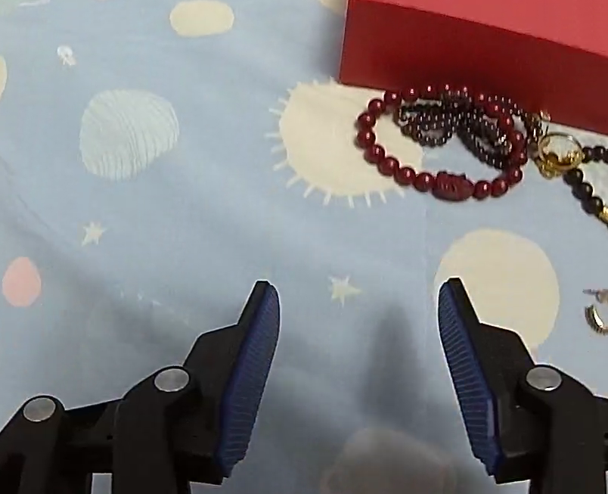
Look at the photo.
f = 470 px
Question: how much further is the spot at pixel (165, 218) than the spot at pixel (501, 435) from the cam
In millimeters, please. No need to be exact. Number only.
Answer: 97

Question: Which is the closer of the two, the spot at pixel (271, 250) or the spot at pixel (517, 374)?
Answer: spot at pixel (517, 374)

Question: whether the spot at pixel (395, 417) is farther from the viewer than the spot at pixel (475, 40)
Answer: No.

Question: Give me the depth of the spot at pixel (424, 332). In millimeters, please. No need to be exact. Number only.
Answer: 152

